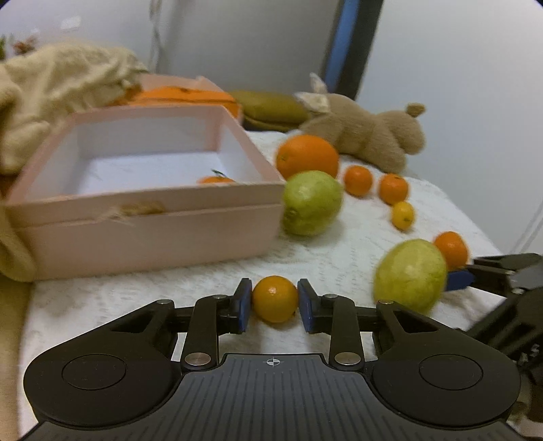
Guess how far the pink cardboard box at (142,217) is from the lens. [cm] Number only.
13.8
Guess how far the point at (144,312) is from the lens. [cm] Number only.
8.2
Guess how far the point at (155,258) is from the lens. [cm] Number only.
16.2
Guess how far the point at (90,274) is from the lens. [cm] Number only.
14.5
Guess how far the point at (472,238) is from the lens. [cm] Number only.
30.5
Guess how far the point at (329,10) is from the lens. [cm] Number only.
137.3
